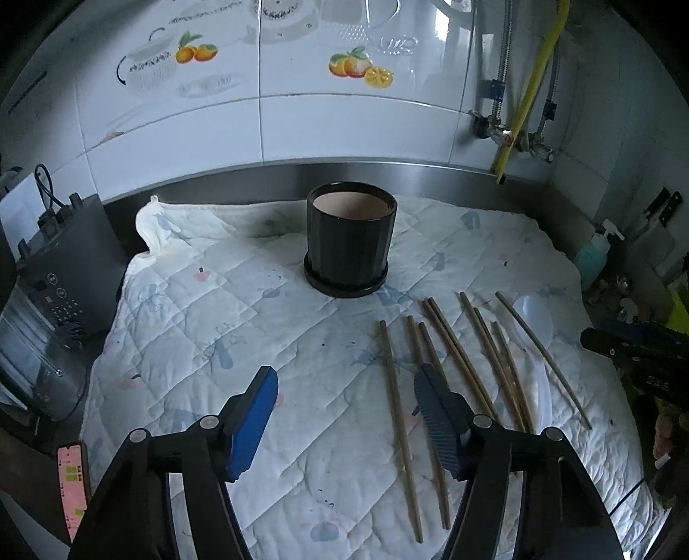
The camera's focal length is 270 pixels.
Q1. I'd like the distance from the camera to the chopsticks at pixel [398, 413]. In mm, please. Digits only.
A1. 231

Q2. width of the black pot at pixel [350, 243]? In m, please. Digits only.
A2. 0.098

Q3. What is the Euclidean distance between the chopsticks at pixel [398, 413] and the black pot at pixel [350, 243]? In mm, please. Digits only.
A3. 178

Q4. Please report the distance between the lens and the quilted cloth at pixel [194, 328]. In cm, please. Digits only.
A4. 28.0

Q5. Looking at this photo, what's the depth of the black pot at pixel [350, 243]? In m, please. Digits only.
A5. 0.276

